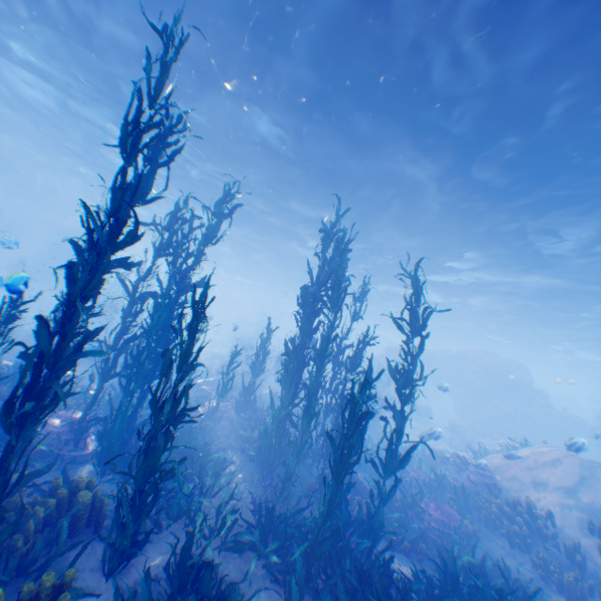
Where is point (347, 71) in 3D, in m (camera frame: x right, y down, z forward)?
(1.44, -6.96, 9.14)

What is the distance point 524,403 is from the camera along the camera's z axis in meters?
26.7

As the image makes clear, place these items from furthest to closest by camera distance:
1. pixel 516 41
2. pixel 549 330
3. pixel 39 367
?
1. pixel 549 330
2. pixel 516 41
3. pixel 39 367

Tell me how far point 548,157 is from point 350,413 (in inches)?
430

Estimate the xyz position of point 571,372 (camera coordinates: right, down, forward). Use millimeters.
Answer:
(40035, 10616, 44406)

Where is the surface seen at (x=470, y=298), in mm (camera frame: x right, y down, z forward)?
(14533, -201, 25766)

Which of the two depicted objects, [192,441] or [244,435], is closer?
[192,441]

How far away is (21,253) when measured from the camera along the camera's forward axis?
26406 mm

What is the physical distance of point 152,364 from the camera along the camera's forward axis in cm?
780

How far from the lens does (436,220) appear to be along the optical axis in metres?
15.6

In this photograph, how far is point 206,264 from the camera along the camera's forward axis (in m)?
45.4

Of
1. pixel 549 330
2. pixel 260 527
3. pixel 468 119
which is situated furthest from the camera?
pixel 549 330

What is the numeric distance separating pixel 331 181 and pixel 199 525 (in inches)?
562

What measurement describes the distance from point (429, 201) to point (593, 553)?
13171 millimetres

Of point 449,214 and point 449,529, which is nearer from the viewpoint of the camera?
point 449,529

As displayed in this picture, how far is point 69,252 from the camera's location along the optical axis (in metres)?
28.8

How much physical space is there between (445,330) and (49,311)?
1755 inches

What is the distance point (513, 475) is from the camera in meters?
11.1

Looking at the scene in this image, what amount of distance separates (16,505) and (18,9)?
609 inches

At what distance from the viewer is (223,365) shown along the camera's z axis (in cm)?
2320

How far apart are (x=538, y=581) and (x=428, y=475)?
13.3 ft

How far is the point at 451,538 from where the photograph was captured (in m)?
8.76

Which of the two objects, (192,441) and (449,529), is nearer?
(192,441)
